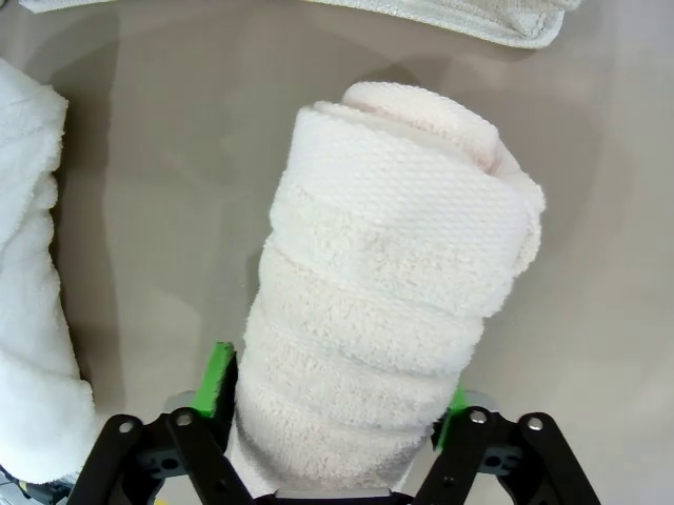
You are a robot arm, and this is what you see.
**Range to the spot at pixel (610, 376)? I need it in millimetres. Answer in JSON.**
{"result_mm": 161}

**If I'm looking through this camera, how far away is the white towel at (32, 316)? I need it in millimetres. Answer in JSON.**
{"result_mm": 132}

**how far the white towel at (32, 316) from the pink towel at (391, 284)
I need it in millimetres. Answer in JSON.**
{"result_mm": 160}

